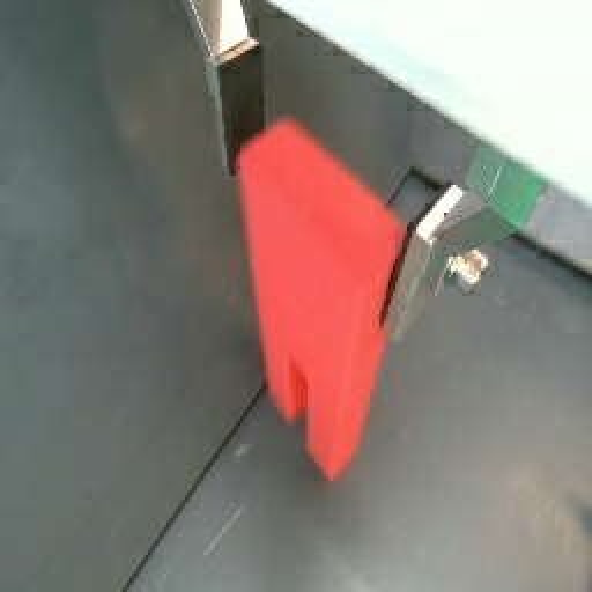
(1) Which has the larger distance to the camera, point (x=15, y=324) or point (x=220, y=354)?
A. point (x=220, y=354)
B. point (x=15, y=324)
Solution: A
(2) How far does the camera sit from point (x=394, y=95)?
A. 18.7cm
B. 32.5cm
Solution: B
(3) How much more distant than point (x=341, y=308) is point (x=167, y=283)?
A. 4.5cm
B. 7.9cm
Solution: B
